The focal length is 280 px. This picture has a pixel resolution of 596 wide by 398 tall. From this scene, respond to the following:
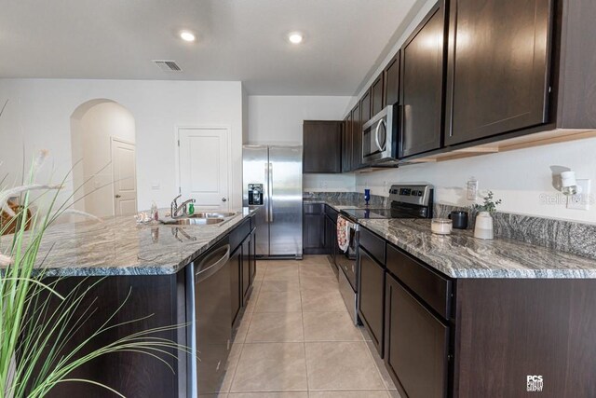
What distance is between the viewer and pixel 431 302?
111cm

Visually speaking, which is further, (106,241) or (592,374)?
(106,241)

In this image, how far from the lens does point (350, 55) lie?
3.19m

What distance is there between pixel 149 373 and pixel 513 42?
1837 mm

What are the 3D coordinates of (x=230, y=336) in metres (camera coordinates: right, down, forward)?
(-0.45, 0.91, 1.84)

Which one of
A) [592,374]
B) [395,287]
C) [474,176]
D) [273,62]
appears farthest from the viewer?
[273,62]

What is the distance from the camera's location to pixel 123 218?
2.20 meters

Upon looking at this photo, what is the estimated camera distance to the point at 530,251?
1.19 m

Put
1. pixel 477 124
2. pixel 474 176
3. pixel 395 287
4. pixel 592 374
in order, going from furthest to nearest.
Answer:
pixel 474 176
pixel 395 287
pixel 477 124
pixel 592 374

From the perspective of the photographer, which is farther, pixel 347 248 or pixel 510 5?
pixel 347 248

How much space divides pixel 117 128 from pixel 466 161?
19.7 ft

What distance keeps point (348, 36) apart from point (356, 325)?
8.89 feet

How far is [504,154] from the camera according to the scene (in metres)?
1.54

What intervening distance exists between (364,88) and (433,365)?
3.79 m

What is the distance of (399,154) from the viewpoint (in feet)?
7.06

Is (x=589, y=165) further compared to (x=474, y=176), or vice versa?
(x=474, y=176)

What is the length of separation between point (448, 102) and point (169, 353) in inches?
68.2

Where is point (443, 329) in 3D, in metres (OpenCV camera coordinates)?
(0.54, 0.48, 1.03)

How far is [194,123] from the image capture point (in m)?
4.13

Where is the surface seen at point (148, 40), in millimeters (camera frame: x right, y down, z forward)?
(-1564, -1657, 2914)

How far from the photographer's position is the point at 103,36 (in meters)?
2.86

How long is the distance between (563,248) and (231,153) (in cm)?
376

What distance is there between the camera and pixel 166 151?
4.16 m
